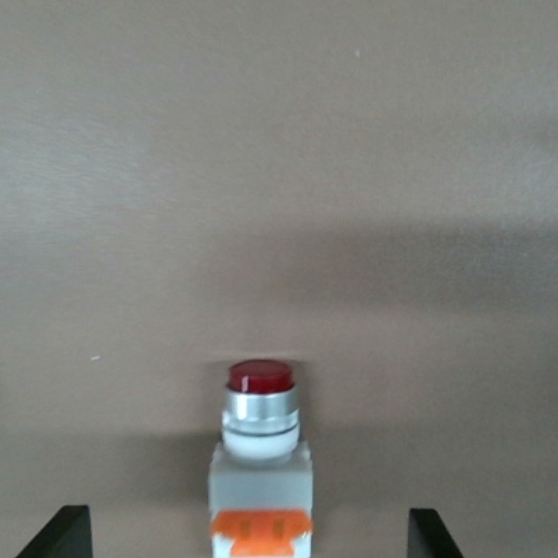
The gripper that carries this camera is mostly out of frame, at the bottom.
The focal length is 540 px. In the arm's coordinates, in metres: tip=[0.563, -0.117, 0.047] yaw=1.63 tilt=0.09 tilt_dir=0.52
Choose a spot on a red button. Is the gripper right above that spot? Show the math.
Red button: at (263, 469)
Going straight down, the gripper lands at: (251, 494)
Error right in the picture: about 0.005 m
Error up in the picture: about 0.009 m
Picture right, in the arm's axes = (cos(yaw), sin(yaw)) = (cos(1.63), sin(1.63)) = (-0.059, 0.998)
Picture up, in the arm's axes = (-sin(yaw), cos(yaw)) = (-0.998, -0.059)
Move = error right * picture right + error up * picture up = 0.005 * (-0.059, 0.998) + 0.009 * (-0.998, -0.059) = (-0.009, 0.004) m
Target = tip + move = (0.563, -0.117) + (-0.009, 0.004) = (0.554, -0.113) m
Length of the move = sqrt((-0.009)^2 + 0.004^2) = 0.010 m
Lined up (within 0.02 m)? 0.010 < 0.02, so yes
